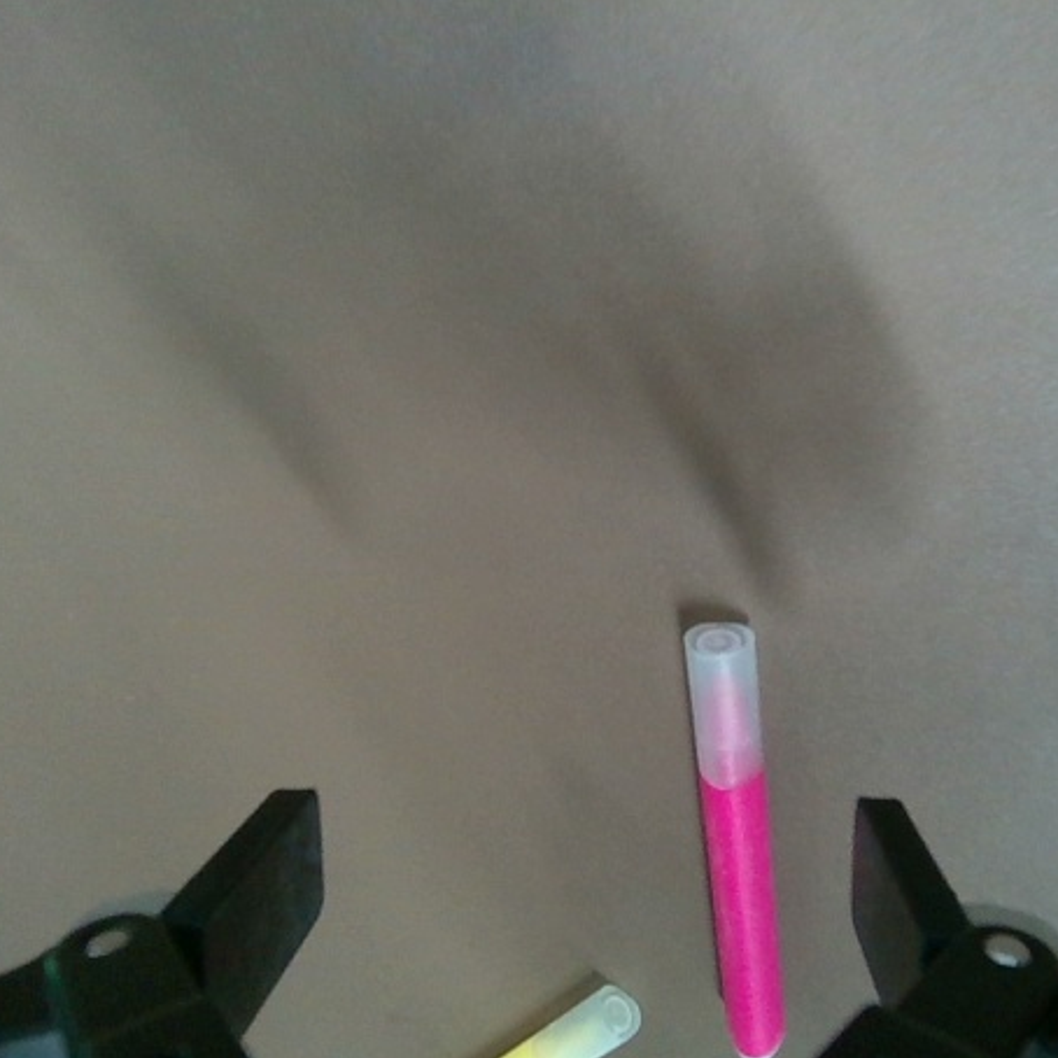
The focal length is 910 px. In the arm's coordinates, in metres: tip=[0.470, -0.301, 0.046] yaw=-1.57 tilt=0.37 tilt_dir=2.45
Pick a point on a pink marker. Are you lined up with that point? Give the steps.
Pink marker: at (735, 842)
Going straight down, the gripper lands at: (657, 687)
Error right in the image ≈ 0.020 m
Error up in the image ≈ -0.036 m
Image right, in the arm's axes = (cos(yaw), sin(yaw)) = (cos(-1.57), sin(-1.57)) = (0.001, -1.000)
Image up, in the arm's axes = (-sin(yaw), cos(yaw)) = (1.000, 0.001)
Move = error right × image right + error up × image up = 0.020 × (0.001, -1.000) + (-0.036) × (1.000, 0.001) = (-0.036, -0.020) m
Goal = tip + move = (0.470, -0.301) + (-0.036, -0.020) = (0.434, -0.321) m
Length of the move = √((-0.036)² + (-0.020)²) = 0.041 m
Lined up (within 0.02 m)? 0.041 ≥ 0.02, so no
